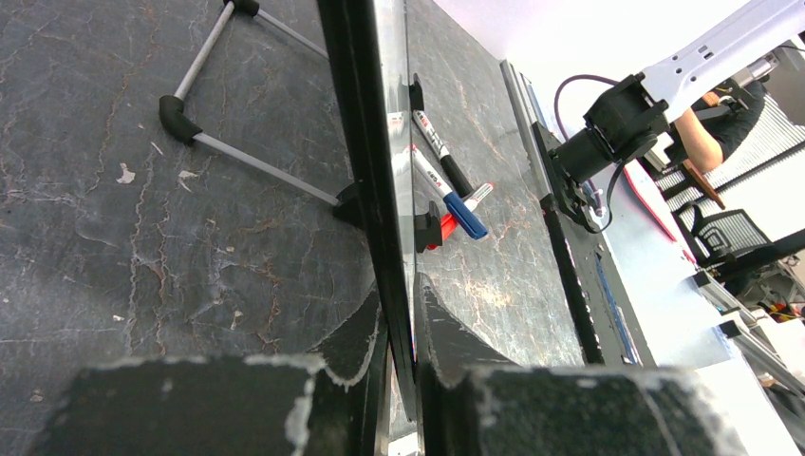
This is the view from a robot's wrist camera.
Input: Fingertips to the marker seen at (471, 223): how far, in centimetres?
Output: approximately 16.8 centimetres
